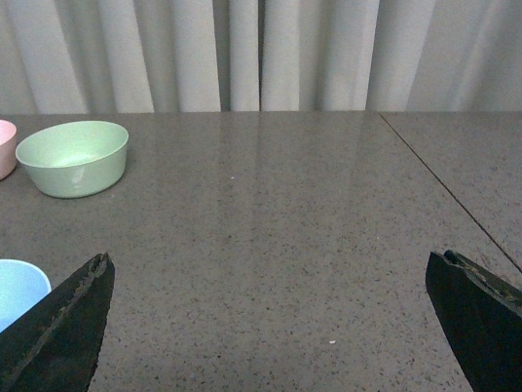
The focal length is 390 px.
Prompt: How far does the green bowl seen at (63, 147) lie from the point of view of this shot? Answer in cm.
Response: 48.0

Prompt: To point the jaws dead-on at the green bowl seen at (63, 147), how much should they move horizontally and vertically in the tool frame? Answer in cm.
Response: left: 21.2; down: 14.2

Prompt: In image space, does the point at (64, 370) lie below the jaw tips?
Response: yes

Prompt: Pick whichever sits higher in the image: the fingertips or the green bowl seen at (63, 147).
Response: the green bowl seen at (63, 147)

